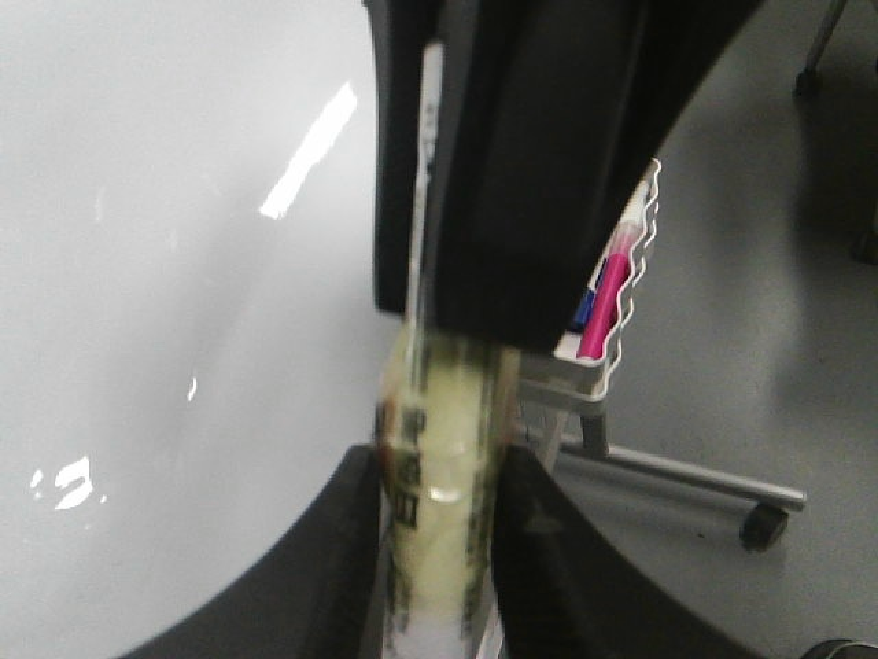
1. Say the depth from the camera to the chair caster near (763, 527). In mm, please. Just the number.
1014
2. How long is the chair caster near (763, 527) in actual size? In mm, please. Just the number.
73
